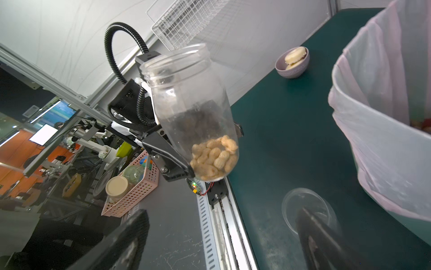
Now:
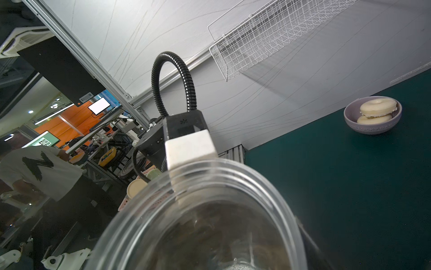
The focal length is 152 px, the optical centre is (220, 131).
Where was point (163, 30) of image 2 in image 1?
[102, 22]
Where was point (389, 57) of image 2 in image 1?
[299, 17]
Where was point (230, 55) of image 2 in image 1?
[175, 36]
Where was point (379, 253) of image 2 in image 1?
[306, 148]
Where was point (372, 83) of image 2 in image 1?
[293, 41]
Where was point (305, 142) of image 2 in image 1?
[254, 99]
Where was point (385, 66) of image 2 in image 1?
[299, 25]
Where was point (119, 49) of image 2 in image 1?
[59, 49]
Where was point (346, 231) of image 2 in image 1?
[287, 145]
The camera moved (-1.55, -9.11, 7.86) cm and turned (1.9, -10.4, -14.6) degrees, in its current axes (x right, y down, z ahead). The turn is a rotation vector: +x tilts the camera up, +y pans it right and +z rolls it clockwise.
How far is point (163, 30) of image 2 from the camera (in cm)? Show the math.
In image 1: (102, 22)
Lens distortion: small, but non-square pixels can throw off triangulation
Estimated depth ≈ 48.6 cm
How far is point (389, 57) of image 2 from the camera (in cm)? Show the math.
In image 1: (299, 17)
Lens distortion: small, but non-square pixels can throw off triangulation
Estimated depth ≈ 51.4 cm
